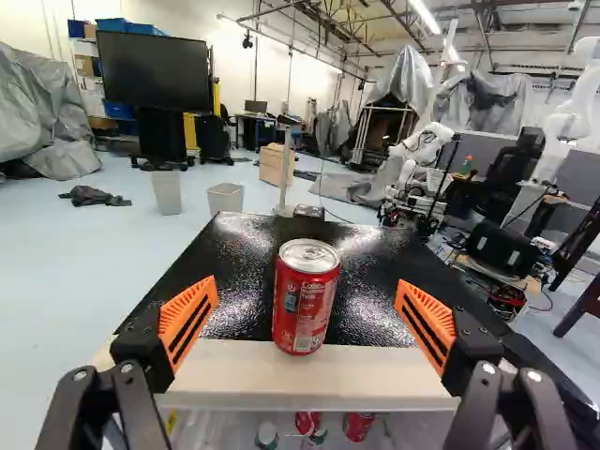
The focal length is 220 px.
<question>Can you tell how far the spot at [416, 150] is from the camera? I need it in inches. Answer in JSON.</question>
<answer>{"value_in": 81.3}</answer>
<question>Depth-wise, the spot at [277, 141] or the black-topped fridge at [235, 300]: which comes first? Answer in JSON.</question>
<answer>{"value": "black-topped fridge at [235, 300]"}</answer>
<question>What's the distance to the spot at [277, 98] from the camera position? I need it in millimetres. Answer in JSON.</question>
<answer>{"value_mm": 7108}</answer>
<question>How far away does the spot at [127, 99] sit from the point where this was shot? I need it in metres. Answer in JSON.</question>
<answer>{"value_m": 3.214}</answer>
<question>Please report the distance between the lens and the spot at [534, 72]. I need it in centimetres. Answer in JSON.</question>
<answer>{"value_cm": 551.7}</answer>
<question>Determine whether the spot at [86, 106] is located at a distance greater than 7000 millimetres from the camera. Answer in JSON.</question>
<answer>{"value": false}</answer>
